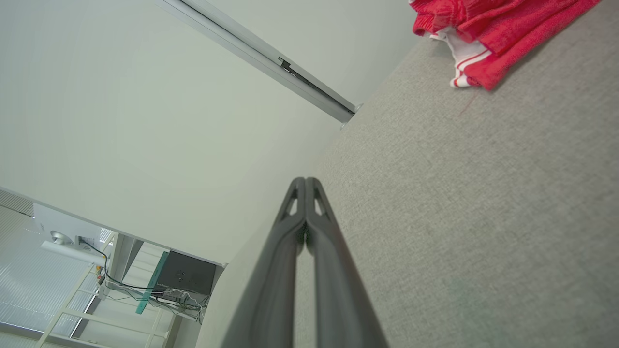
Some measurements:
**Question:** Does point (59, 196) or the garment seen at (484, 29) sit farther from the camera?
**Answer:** Point (59, 196)

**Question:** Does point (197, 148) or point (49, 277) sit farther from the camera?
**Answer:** Point (49, 277)

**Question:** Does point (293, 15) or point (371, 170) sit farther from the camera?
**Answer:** Point (293, 15)

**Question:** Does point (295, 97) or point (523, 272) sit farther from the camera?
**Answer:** Point (295, 97)

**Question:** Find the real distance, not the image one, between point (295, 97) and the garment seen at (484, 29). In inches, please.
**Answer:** Approximately 20.9 inches

